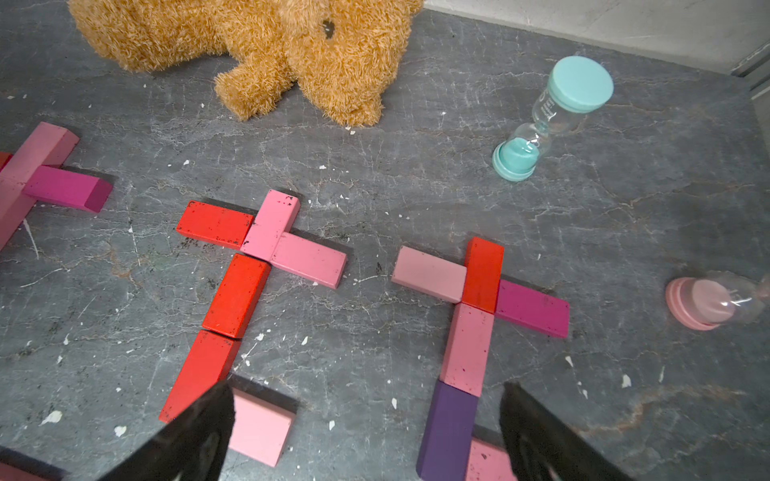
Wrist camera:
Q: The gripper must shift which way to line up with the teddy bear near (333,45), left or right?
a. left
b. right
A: a.
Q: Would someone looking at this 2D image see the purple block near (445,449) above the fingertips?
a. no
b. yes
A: a.
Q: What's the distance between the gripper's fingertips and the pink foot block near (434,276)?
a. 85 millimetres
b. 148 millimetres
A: b.
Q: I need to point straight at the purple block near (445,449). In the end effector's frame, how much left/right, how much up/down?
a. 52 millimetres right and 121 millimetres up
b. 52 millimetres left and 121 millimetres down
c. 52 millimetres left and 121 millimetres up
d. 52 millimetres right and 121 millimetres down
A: d.
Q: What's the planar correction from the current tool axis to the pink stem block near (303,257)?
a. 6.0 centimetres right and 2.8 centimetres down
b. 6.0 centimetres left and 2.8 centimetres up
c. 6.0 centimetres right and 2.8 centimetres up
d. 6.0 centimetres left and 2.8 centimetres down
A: d.
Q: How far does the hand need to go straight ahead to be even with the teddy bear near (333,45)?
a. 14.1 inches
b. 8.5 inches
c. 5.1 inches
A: b.
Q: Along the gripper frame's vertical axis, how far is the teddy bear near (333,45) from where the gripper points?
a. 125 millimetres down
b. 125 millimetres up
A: b.
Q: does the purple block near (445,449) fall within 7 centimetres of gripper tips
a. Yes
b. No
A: b.
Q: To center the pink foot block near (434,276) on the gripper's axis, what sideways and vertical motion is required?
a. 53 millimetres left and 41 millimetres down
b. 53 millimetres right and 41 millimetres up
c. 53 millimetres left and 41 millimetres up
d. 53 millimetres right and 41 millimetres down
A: d.
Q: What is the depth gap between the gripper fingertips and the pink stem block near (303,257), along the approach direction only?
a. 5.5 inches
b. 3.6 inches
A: a.
